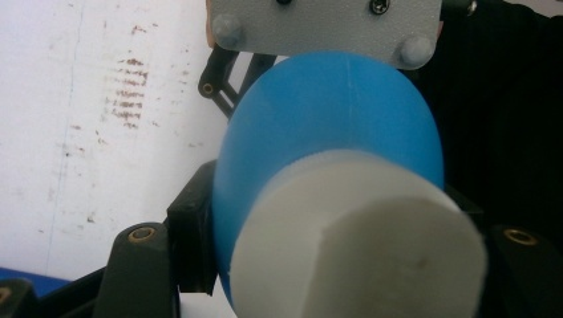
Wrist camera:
Query: distance camera the surface at [377, 36]
Roughly is fine.
Result: 0.09 metres.
Query: At what distance from the camera does the surface at [92, 130] appear? Roughly is fine.
Result: 0.31 metres.
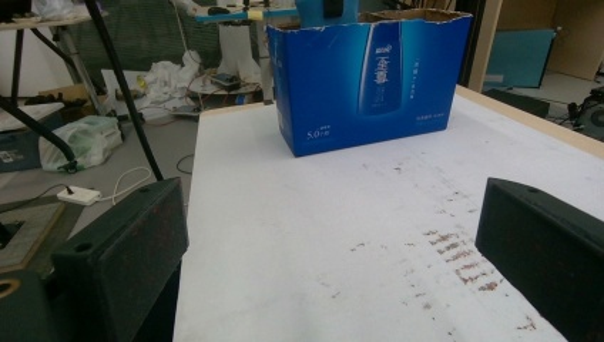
Query: distance camera the surface at [267, 282]
Roughly is fine.
Result: 0.26 metres.
Query: At what distance from the camera does the surface at [325, 191] appear? Roughly is fine.
Result: 0.36 metres.
